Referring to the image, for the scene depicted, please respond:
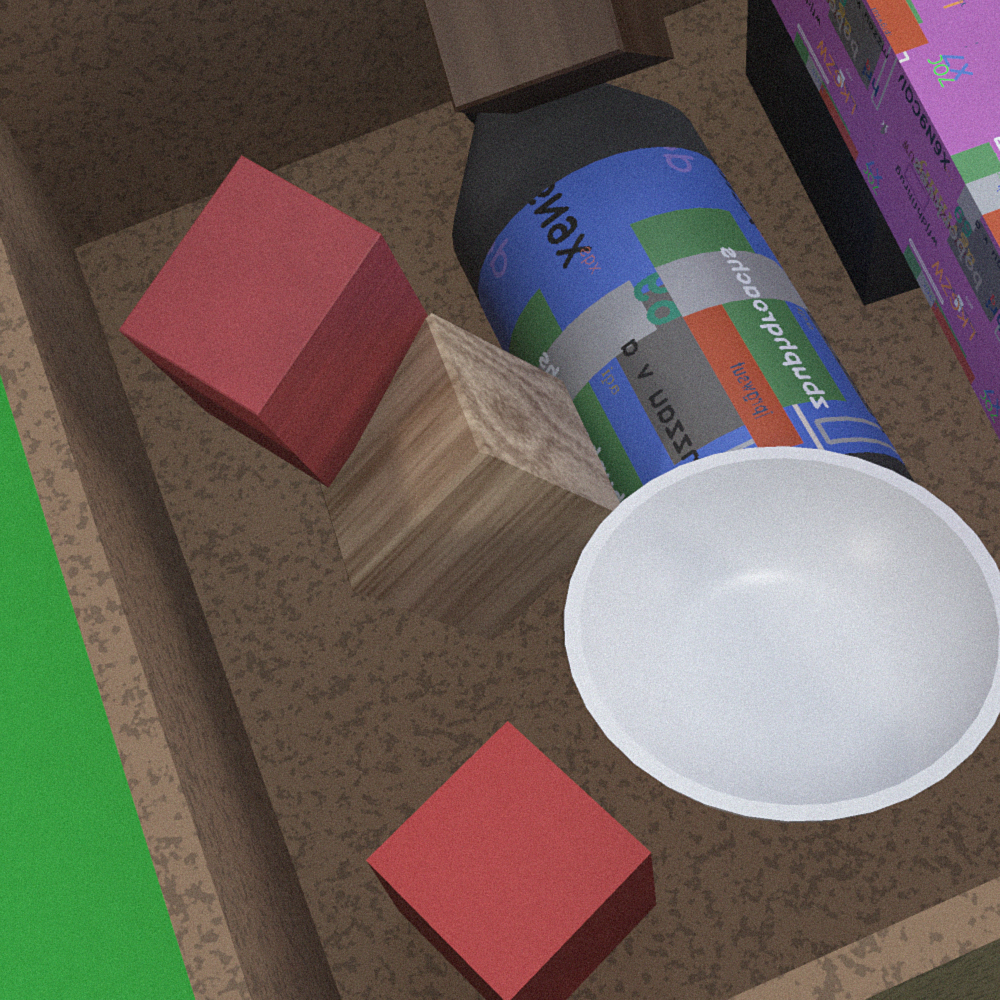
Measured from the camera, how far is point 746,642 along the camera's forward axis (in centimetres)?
32.9

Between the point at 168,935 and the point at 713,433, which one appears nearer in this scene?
the point at 713,433

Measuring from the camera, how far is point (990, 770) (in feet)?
1.251

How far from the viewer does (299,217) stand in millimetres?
316

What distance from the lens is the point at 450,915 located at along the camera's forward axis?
33.7 cm

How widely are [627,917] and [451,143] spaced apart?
0.232 m

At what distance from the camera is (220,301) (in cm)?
31.4

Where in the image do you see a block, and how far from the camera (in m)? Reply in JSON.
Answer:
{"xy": [517, 874], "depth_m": 0.340}

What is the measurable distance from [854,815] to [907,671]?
0.151 feet

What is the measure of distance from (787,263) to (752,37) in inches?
2.59

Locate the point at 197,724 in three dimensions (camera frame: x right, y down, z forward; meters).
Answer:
(-0.059, 0.044, 0.326)

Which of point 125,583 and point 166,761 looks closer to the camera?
point 166,761

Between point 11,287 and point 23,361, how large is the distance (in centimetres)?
1.8

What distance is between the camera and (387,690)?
1.333ft

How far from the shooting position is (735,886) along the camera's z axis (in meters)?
0.375

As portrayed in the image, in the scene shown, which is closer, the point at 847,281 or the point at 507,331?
the point at 507,331

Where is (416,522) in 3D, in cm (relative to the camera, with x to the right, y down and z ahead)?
(-1.7, 0.4, 33.4)

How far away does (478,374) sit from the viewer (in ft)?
1.141
